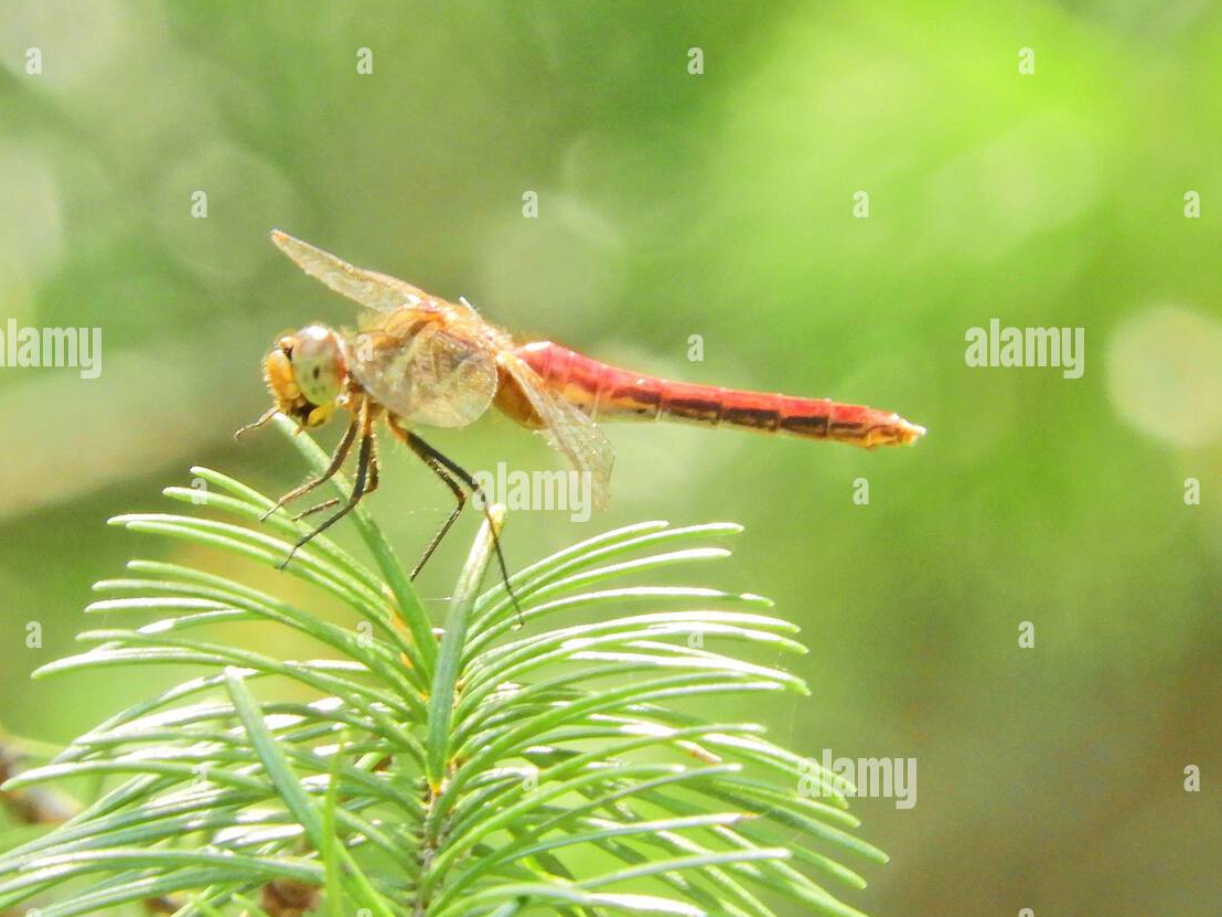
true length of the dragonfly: 36 mm
